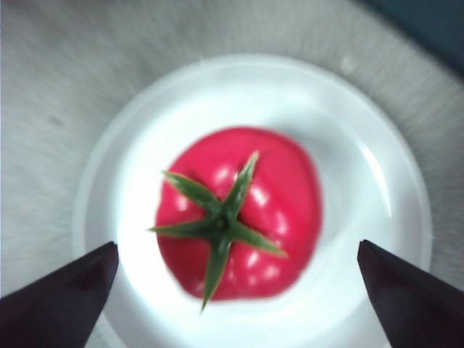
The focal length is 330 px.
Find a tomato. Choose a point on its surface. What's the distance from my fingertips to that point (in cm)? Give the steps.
Where the fingertips would meet: pixel (240, 251), depth ~ 12.3 cm
Tomato: pixel (279, 209), depth ~ 12.8 cm
Forward = object depth - fingertip depth = 12.8 - 12.3 = 0.5 cm
Right of the fingertips ~ 1.5 cm
Down from the fingertips ~ -1.5 cm
Total distance = sqrt(forward**2 + right**2 + down**2) = sqrt(0.5**2 + 1.5**2 + (-1.5)**2) = 2.2 cm
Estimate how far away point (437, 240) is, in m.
0.181
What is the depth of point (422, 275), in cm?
9.3
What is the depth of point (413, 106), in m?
0.190
